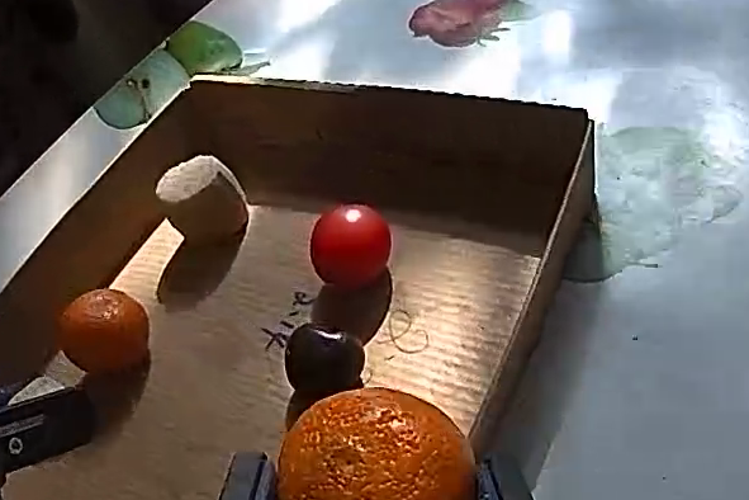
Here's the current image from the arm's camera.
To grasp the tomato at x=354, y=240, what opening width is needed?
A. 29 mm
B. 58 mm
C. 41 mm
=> A.
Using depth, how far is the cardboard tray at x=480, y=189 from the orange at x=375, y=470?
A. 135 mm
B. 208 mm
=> B.
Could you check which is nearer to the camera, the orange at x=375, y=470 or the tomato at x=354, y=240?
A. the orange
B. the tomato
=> A.
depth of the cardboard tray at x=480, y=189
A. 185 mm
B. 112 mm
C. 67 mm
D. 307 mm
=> D.
